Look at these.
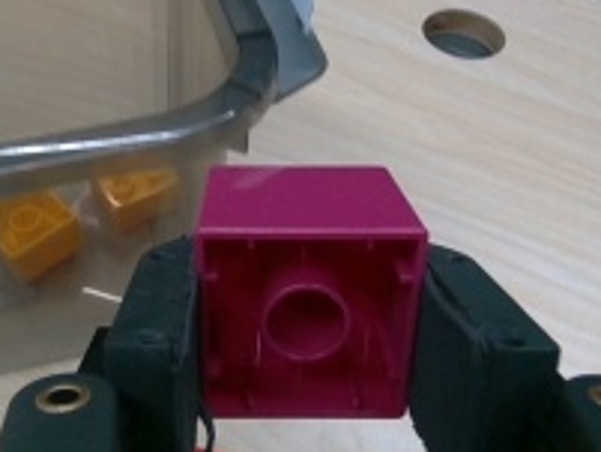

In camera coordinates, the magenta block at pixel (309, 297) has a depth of 97 mm.
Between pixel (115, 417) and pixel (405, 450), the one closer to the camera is pixel (115, 417).
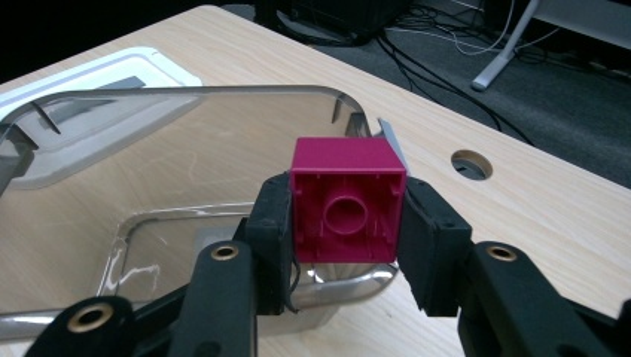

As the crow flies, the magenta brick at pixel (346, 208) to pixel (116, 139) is 233 mm.
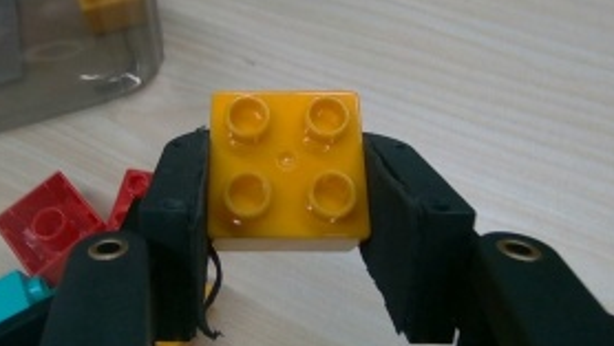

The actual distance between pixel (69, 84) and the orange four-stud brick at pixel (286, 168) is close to 180 mm.
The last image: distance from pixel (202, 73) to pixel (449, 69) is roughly 127 mm
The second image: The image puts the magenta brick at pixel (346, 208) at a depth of 96 mm.
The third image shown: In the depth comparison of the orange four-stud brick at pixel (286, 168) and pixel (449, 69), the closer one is the orange four-stud brick at pixel (286, 168).
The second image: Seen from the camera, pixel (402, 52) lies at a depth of 1772 mm.
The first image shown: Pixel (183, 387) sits 75 mm from the camera.
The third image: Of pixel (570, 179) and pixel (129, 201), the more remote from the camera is pixel (570, 179).
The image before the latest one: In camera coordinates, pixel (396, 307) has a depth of 276 mm.
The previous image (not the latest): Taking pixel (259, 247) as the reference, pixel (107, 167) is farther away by 197 mm.
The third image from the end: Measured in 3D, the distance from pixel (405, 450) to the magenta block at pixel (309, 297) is 169 mm.
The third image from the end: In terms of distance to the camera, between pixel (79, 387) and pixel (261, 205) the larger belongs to pixel (261, 205).
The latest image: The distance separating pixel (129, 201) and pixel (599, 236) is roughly 194 mm.
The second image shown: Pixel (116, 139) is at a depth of 254 mm.
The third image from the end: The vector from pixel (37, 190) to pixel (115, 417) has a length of 98 mm.
